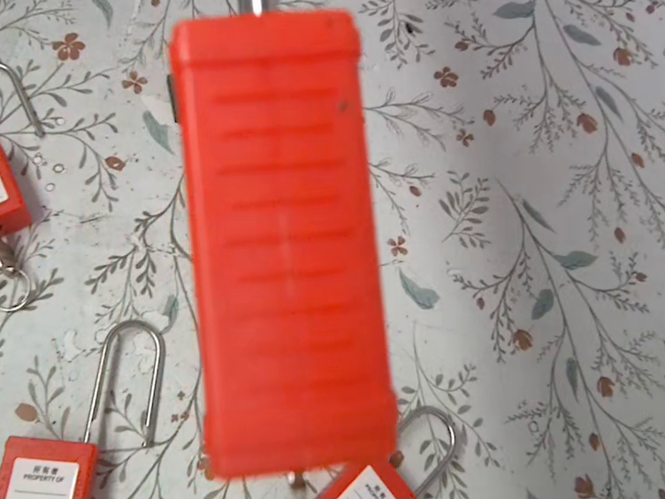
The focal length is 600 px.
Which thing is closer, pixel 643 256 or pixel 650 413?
pixel 650 413

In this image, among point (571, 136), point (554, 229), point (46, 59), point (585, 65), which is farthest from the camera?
point (585, 65)

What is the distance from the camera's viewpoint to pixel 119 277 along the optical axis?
0.316 metres

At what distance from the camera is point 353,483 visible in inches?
11.38

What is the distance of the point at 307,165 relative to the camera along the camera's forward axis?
0.063 metres

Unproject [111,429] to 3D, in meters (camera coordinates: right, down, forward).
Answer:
(-0.108, 0.081, 0.291)

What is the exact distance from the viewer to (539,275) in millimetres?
374

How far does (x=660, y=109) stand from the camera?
1.463 ft

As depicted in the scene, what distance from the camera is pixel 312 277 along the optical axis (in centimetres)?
6.4

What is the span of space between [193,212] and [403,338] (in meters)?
0.287

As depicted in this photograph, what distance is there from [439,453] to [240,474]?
28.0cm

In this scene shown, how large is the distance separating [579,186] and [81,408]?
329mm

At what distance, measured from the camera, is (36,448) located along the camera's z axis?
0.864 ft

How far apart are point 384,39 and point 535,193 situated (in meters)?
0.142

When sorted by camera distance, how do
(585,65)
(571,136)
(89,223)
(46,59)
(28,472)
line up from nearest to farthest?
(28,472)
(89,223)
(46,59)
(571,136)
(585,65)

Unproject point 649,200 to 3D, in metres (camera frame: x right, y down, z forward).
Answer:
(0.214, -0.033, 0.413)

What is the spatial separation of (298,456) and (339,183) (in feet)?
0.089

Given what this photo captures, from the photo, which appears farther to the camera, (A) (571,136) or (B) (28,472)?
(A) (571,136)

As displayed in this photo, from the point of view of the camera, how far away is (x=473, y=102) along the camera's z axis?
41.0cm

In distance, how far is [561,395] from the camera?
34.9 centimetres

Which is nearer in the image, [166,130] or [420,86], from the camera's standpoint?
[166,130]

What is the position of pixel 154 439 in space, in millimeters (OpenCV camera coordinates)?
(-88, 86, 294)

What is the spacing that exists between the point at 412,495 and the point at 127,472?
13.6 centimetres
